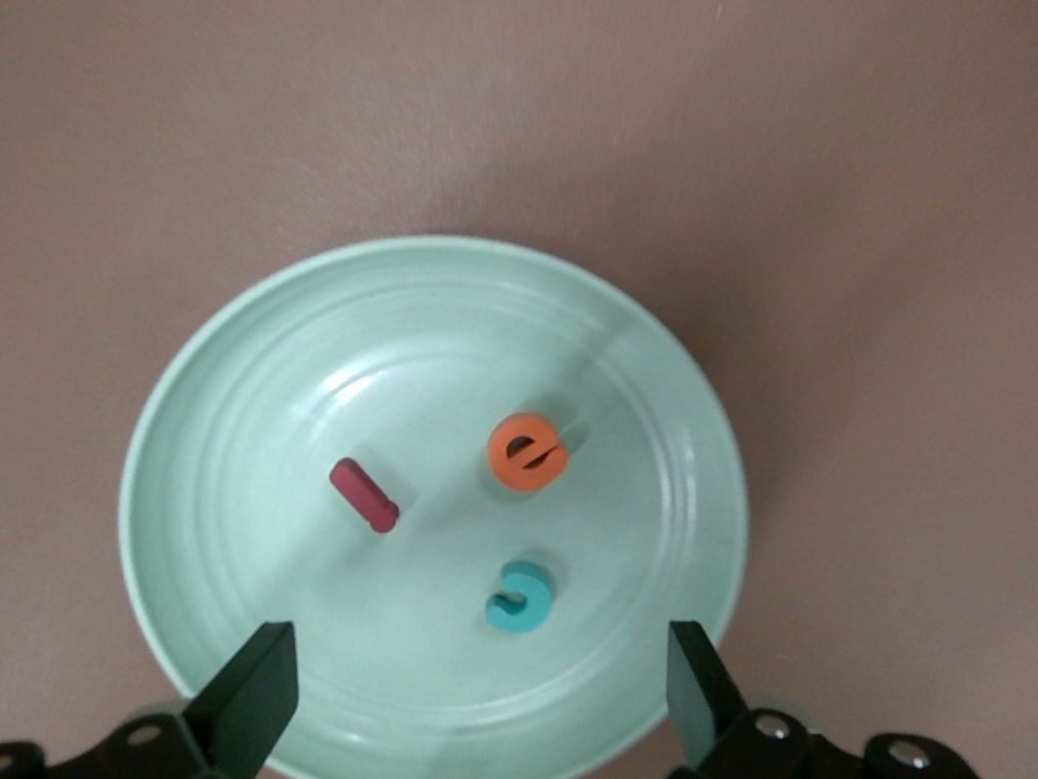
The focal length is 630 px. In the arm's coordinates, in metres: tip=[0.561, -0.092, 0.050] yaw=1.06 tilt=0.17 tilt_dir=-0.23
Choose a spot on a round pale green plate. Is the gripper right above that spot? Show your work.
Round pale green plate: pixel (383, 352)
Spot straight below the gripper: (486, 537)
Error right in the picture ≈ -0.031 m
Error up in the picture ≈ 0.065 m
Picture right, in the arm's axes = (cos(yaw), sin(yaw)) = (cos(1.06), sin(1.06)) = (0.489, 0.872)
Picture up, in the arm's axes = (-sin(yaw), cos(yaw)) = (-0.872, 0.489)
Move = error right × picture right + error up × picture up = -0.031 × (0.489, 0.872) + 0.065 × (-0.872, 0.489) = (-0.072, 0.005) m
New position = tip + move = (0.561, -0.092) + (-0.072, 0.005) = (0.489, -0.087) m
Distance to move = √((-0.072)² + 0.005²) = 0.072 m
Lined up (within 0.02 m)? 0.072 ≥ 0.02, so no
